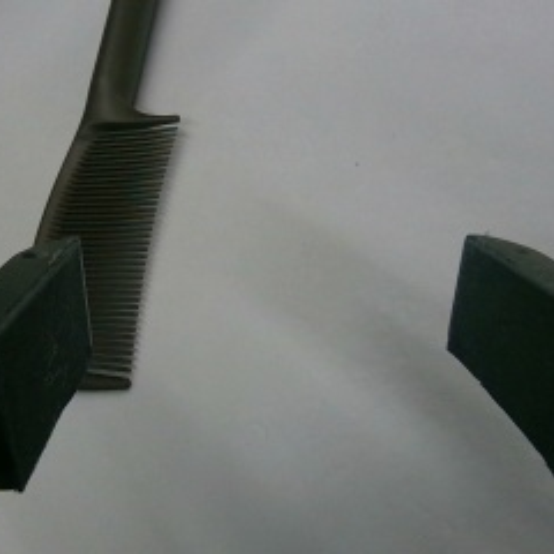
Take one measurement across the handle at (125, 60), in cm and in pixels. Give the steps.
Physical span ≈ 2.0 cm
Edges: (97, 55), (142, 64)
Apparent span = √((142 − 97)² + (64 − 55)²) = 46 px
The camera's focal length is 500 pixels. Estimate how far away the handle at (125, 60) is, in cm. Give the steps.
Distance = focal length × physical span ÷ apparent span = 500 × 2.0 ÷ 46 = 21.7 cm
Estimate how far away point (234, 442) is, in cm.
14.3
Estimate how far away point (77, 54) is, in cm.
24.6
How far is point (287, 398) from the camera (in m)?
0.142
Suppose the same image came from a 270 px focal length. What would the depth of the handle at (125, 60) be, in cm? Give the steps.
Distance = focal length × physical span ÷ apparent span = 270 × 2.0 ÷ 46 = 11.7 cm
